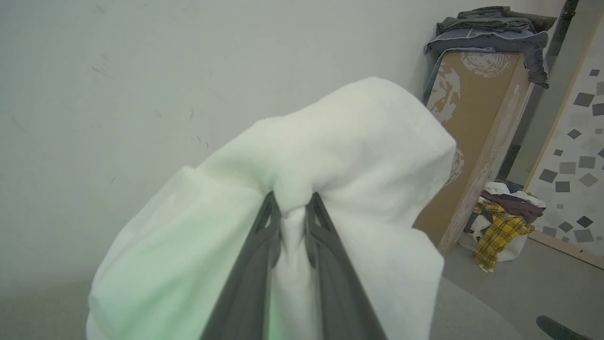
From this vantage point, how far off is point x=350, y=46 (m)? 0.625 m
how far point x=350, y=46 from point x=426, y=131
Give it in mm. 588 mm
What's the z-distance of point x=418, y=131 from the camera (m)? 0.123 m
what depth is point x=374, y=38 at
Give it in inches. 26.7 in
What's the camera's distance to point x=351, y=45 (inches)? 24.6 in
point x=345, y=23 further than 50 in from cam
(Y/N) N
